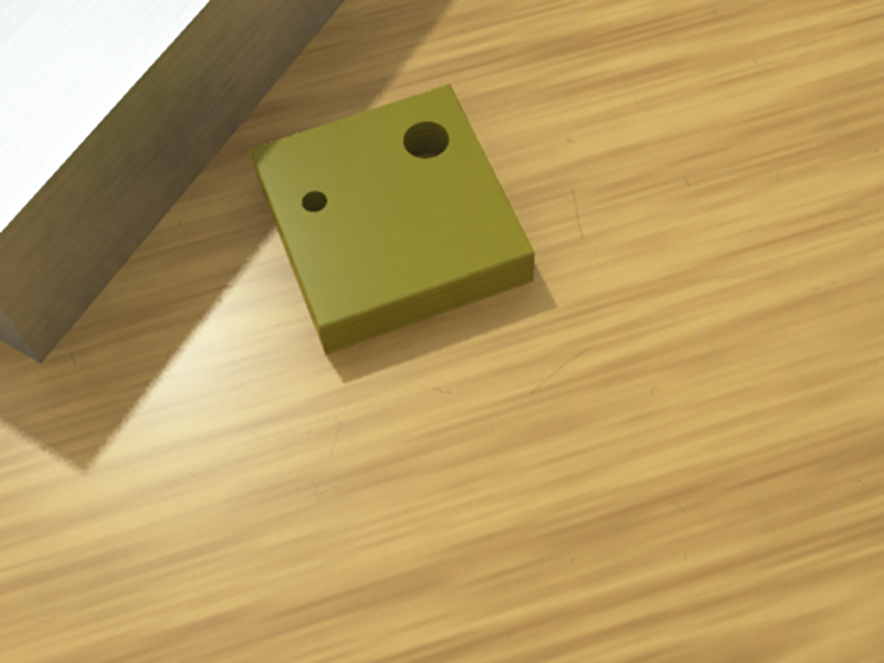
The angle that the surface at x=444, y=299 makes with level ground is 90°.
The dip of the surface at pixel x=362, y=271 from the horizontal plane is 0°.
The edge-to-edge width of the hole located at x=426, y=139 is 13 millimeters.
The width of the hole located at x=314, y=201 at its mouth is 7 millimeters.
